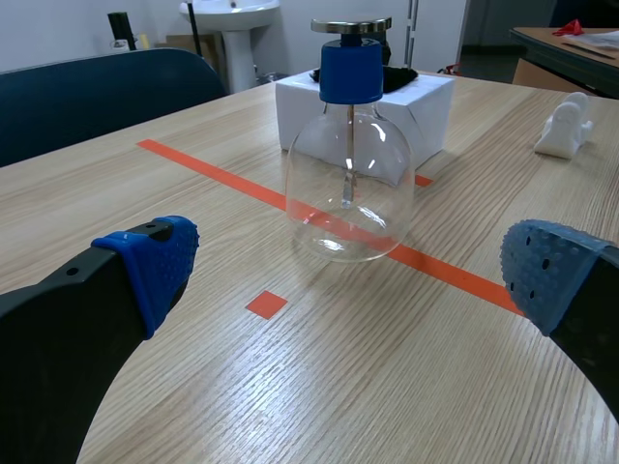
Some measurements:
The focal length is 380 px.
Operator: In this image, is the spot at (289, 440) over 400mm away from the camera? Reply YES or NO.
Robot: NO
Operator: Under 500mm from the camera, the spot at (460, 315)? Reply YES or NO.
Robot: YES
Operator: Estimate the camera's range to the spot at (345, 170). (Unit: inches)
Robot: I'd estimate 9.3in.
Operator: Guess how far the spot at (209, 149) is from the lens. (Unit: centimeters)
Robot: 45.2cm from the camera.
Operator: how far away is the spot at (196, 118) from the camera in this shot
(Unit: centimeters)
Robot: 54.3cm from the camera.
